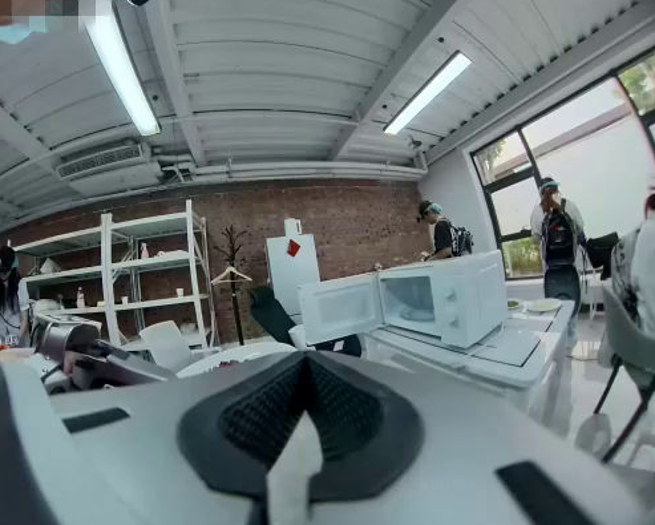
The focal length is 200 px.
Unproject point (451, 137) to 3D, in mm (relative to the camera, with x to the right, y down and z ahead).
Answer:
(2052, -1979, 2682)

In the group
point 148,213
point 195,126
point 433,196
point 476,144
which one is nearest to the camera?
point 195,126

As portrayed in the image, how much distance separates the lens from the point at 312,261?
6.968 ft

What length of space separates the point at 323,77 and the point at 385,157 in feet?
6.68

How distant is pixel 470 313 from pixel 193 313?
262.9 centimetres

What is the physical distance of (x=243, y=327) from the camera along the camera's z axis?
2.26m

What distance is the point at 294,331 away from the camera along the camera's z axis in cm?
145.7

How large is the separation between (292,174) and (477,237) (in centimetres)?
297.6

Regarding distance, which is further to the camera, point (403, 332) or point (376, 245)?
point (376, 245)

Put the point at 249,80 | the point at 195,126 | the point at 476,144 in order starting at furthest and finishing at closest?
the point at 476,144 → the point at 195,126 → the point at 249,80

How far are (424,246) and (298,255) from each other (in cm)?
252.1

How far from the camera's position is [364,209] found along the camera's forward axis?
10.378ft

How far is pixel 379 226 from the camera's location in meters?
3.21

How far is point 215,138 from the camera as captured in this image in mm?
1940

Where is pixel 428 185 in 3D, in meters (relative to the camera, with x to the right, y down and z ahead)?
(1.906, -1.409, 3.424)

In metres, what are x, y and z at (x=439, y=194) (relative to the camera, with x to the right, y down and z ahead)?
(2.016, -1.184, 3.275)

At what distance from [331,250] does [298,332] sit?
1.62 metres

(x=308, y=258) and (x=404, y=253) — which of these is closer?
(x=308, y=258)

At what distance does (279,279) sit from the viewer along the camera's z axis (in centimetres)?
197.9

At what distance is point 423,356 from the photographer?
57.6 cm

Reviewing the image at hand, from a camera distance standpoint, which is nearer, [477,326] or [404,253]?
[477,326]

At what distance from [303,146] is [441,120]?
6.779 ft

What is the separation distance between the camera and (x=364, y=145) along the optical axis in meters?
2.81
